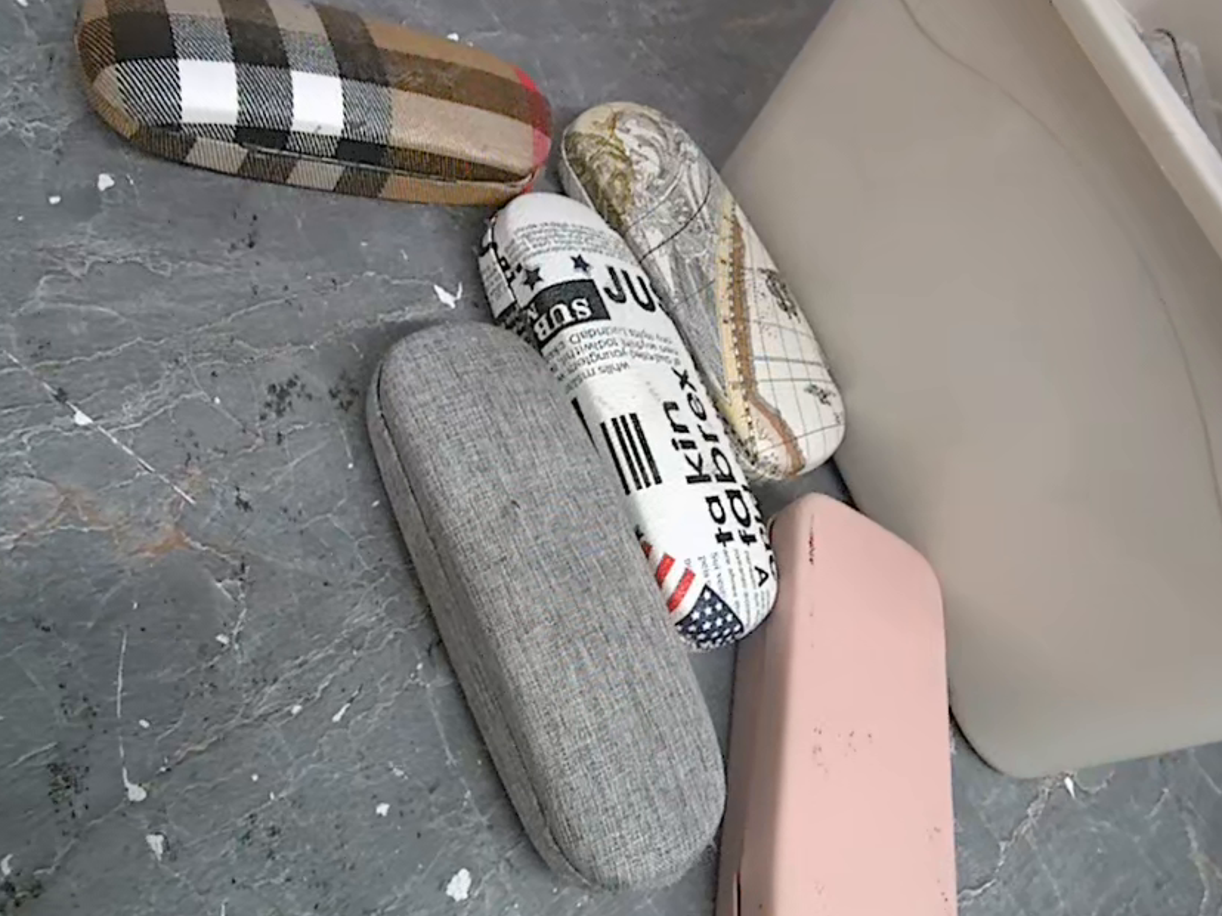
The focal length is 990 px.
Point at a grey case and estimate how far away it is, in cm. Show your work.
Pixel: (574, 668)
Opposite edges: (429, 328), (664, 883)
Span in pixels = sqrt((664 - 429)^2 + (883 - 328)^2) = 603 px
Actual span ≈ 16.0 cm
Depth = focal length * actual span / span in pixels = 990 * 16.0 / 603 = 26.3 cm
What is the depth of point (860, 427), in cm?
38.6
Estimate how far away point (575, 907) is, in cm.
27.3
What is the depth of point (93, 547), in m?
0.253
